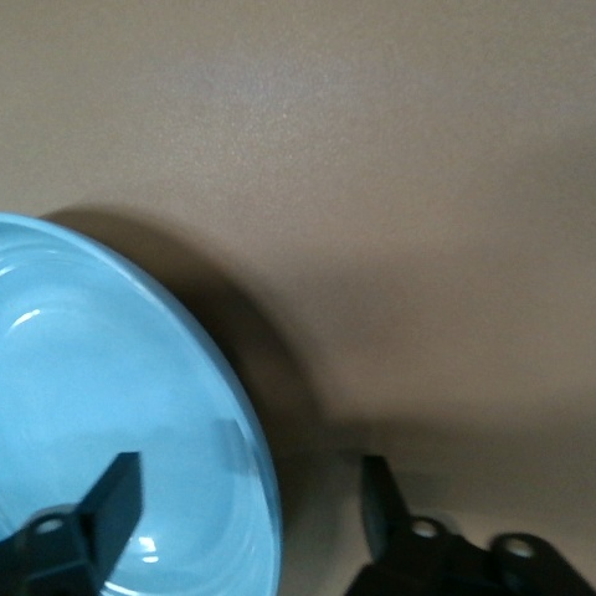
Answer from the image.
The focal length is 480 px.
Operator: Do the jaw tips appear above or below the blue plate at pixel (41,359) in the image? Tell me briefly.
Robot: The jaw tips appear below the blue plate at pixel (41,359) in the image.
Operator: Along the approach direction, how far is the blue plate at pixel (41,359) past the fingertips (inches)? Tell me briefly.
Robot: Approx. 1.4 inches.
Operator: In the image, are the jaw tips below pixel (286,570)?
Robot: No.
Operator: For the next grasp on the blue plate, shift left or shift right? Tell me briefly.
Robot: The blue plate? left.
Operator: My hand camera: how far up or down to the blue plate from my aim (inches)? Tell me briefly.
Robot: Just 1.2 inches up.
